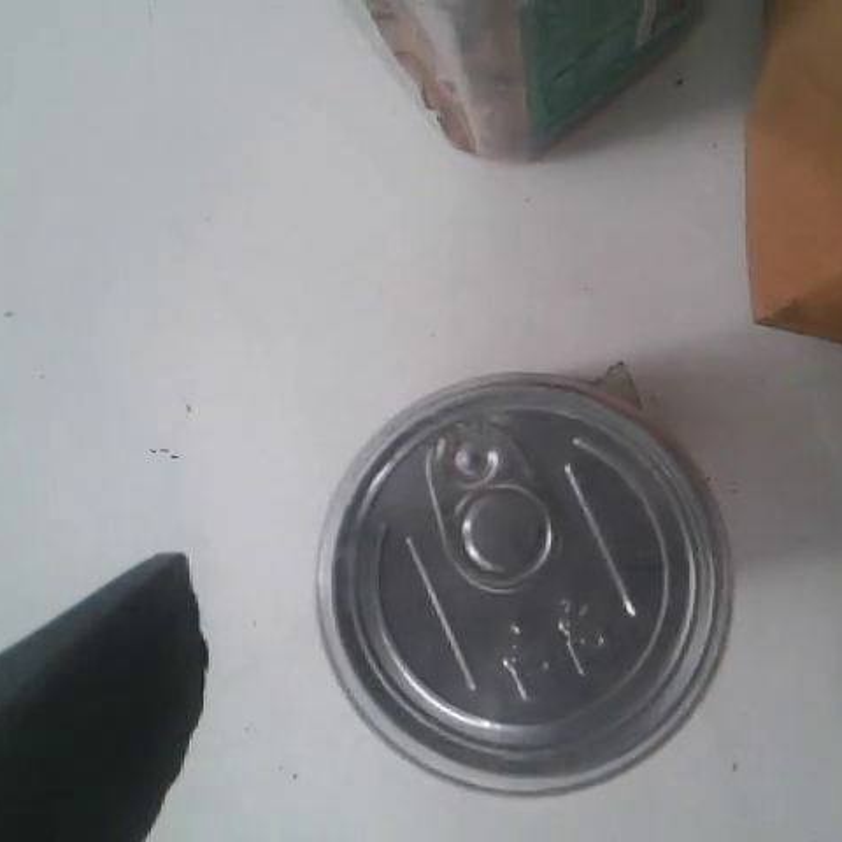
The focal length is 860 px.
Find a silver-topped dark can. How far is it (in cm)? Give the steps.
Location: (523, 585)
Edges: (524, 374), (524, 795)
Apparent span = 795 − 374 = 421 px
Actual span ≈ 7.2 cm
Distance = focal length × actual span / apparent span = 860 × 7.2 / 421 = 14.7 cm
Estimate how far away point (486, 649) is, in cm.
15.4
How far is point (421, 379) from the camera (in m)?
0.28
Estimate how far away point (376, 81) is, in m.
0.29
